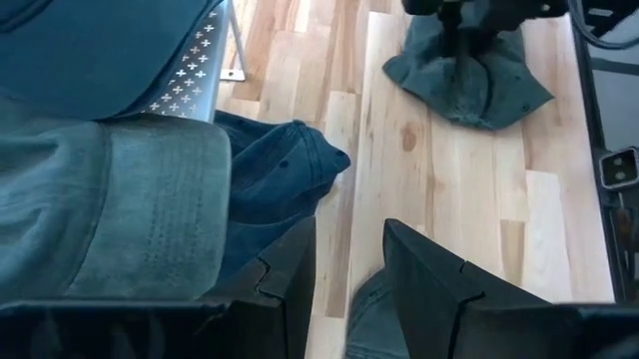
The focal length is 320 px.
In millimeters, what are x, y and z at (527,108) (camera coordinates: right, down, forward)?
(265, -95, 412)

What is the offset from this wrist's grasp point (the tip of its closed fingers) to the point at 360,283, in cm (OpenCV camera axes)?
(3.4, 9.5, 25.1)

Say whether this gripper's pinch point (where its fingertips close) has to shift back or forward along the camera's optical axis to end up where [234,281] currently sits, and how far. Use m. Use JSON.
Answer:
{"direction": "back", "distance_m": 0.045}

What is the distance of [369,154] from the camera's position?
1.338ft

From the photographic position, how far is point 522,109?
16.32 inches

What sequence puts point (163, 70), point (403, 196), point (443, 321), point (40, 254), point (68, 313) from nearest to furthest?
point (68, 313)
point (443, 321)
point (40, 254)
point (163, 70)
point (403, 196)

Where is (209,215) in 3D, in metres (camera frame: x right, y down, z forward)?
(-0.068, 0.020, 0.194)

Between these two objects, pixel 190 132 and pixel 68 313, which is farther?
pixel 190 132

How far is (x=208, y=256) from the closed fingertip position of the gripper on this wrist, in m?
0.12

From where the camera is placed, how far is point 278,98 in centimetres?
42.2

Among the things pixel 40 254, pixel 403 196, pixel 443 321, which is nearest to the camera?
pixel 443 321

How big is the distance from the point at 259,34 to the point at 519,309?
0.48 m

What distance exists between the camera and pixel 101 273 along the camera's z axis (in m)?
0.19

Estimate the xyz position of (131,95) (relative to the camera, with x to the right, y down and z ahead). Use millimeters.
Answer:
(-125, -57, 211)

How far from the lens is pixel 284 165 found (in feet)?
1.12

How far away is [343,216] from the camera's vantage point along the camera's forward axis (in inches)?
15.04

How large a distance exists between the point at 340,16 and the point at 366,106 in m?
0.15

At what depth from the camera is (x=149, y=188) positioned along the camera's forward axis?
0.636 feet

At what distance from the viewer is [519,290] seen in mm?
62

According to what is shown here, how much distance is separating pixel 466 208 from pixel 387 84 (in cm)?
19.3

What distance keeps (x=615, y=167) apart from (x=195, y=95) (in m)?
0.49

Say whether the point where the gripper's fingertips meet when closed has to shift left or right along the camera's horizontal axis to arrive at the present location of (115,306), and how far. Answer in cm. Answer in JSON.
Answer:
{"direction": "left", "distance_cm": 3.2}

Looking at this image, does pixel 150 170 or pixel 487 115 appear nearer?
pixel 150 170

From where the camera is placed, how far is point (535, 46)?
47.8cm

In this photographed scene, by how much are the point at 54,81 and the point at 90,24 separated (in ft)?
0.14

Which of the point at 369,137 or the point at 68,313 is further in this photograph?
the point at 369,137

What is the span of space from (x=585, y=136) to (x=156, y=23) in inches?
20.64
